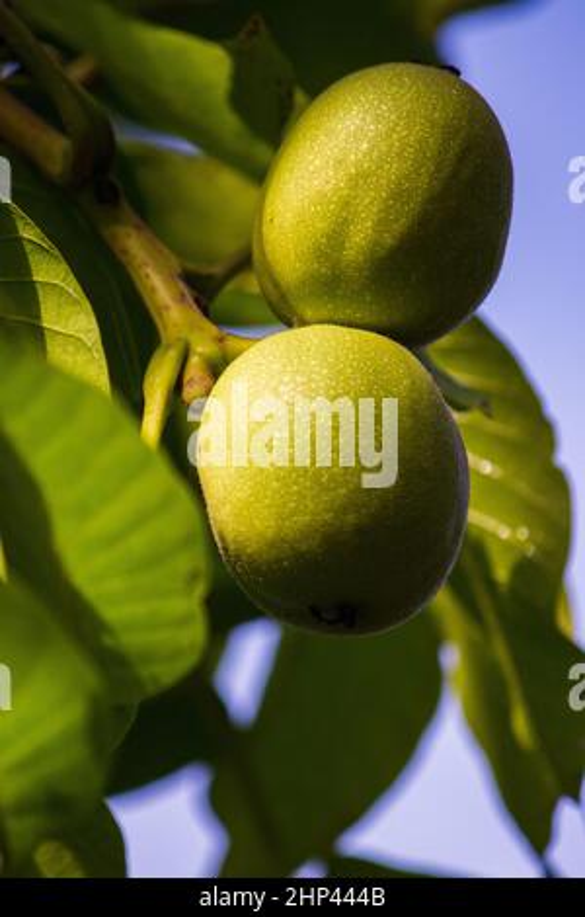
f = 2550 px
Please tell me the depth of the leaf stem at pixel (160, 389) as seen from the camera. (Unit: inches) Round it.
15 in
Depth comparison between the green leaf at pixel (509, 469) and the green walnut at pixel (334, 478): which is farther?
The green leaf
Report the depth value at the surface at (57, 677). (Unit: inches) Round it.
13 in
